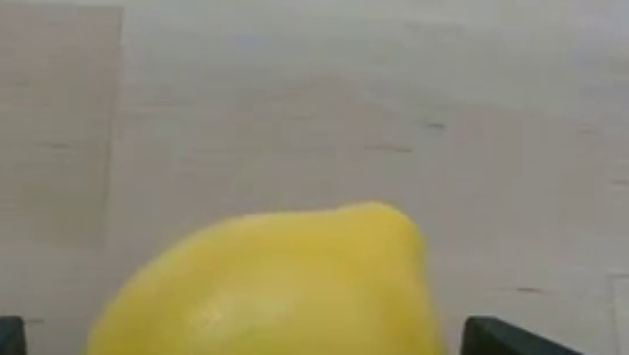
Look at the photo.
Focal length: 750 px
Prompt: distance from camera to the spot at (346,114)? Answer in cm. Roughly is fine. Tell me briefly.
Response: Close to 14 cm.

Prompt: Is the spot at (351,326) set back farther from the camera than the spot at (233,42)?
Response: no

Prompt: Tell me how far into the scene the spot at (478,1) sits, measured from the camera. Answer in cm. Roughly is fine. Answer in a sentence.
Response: It's roughly 15 cm from the lens.

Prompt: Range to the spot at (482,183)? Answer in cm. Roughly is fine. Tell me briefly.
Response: About 14 cm from the camera.

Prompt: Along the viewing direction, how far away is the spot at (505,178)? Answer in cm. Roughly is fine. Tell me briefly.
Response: Roughly 14 cm from the viewpoint.

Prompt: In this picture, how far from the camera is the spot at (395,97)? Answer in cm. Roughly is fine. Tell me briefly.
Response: 14 cm.

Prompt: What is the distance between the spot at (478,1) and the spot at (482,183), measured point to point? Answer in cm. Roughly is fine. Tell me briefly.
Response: About 4 cm, straight-line.

